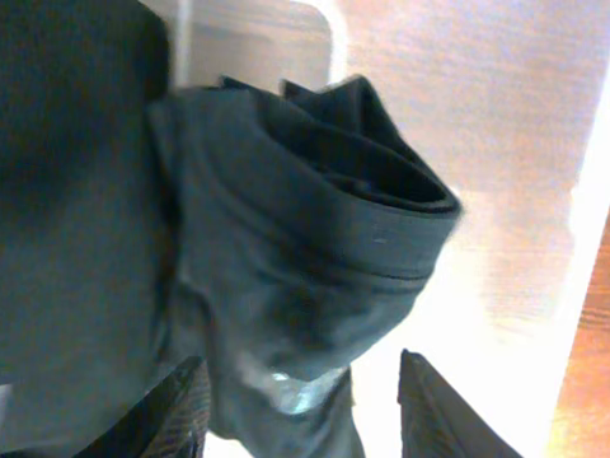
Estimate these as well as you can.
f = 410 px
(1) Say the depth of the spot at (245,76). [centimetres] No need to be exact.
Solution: 19 cm
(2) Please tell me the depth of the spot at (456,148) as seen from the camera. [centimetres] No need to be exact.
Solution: 25 cm
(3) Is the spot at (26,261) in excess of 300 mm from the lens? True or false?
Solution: False
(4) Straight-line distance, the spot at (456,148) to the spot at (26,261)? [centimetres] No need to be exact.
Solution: 22 cm
